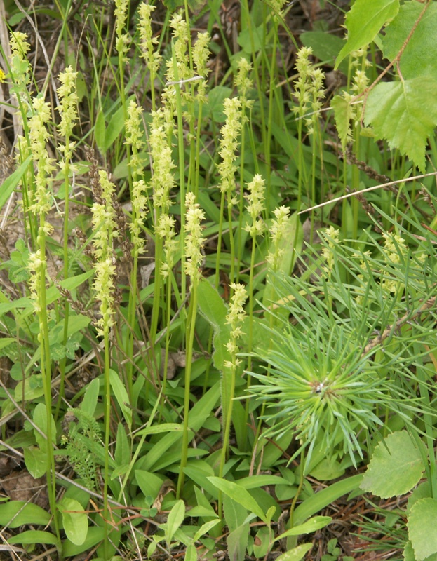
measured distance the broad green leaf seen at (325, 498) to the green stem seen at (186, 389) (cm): 9.4
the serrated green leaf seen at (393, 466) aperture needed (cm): 3.2
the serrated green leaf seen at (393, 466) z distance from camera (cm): 47.7
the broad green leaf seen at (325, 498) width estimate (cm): 0.8
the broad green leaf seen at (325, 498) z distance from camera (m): 0.518
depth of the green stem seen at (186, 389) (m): 0.502
